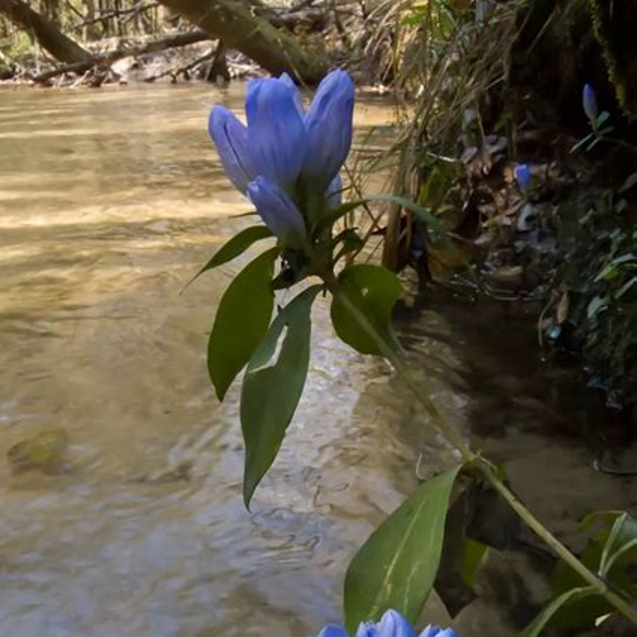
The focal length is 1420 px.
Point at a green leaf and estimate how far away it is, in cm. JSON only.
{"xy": [275, 386], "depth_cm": 42.2}
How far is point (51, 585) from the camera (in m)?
0.62
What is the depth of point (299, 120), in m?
0.41
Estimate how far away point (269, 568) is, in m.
0.63
